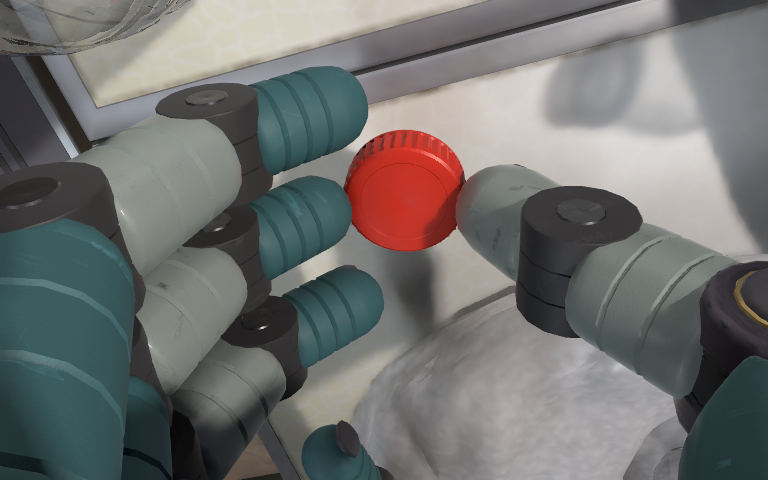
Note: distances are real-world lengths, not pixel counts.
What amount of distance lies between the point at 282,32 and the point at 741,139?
194 mm

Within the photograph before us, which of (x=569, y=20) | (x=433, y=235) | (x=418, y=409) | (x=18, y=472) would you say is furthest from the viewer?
(x=418, y=409)

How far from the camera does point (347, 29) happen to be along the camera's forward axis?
0.23 m

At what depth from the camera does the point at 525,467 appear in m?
0.29

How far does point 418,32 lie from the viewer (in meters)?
0.23

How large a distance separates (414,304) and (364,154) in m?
0.12

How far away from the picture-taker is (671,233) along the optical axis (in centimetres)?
15.2

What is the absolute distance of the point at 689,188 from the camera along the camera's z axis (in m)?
0.27

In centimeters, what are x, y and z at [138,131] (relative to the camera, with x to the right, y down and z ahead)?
(-5.5, -2.4, 13.6)

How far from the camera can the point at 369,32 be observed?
231mm

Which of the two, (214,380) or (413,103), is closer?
(214,380)

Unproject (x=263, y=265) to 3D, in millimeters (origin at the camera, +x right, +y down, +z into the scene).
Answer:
(-36, 8, 180)

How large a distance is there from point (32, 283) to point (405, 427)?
0.786 feet

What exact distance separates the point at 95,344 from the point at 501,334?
20.8 cm

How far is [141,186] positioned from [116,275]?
26mm

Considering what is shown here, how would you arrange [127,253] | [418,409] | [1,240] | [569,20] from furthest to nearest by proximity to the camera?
1. [418,409]
2. [569,20]
3. [127,253]
4. [1,240]

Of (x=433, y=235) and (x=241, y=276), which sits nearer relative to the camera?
(x=241, y=276)

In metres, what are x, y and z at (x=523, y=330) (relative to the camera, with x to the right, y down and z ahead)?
(0.061, 0.039, 0.264)

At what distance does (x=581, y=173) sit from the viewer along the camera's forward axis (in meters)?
0.26

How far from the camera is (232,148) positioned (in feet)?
0.48

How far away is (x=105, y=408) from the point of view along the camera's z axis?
8.1 cm

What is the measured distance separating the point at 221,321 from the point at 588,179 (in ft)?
0.57

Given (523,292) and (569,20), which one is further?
(569,20)
